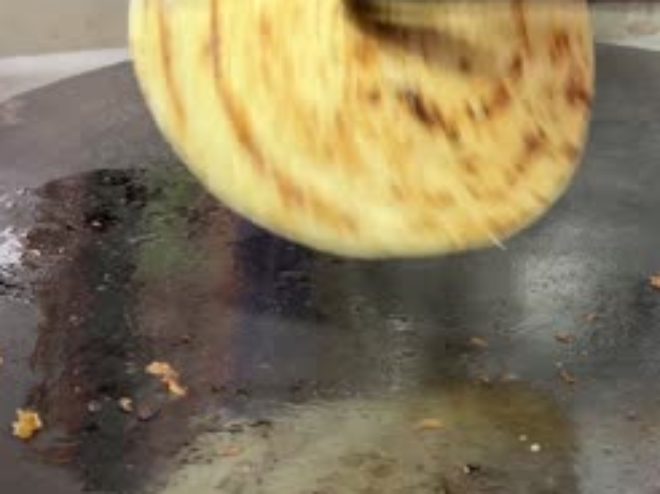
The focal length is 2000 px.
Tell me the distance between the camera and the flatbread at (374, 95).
86.6 centimeters
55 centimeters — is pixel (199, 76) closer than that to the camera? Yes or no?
No
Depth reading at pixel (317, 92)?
86.2 centimeters
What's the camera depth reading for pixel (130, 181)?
100.9 centimeters
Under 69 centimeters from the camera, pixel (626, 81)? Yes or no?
No
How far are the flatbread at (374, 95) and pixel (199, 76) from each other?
7.7 centimeters
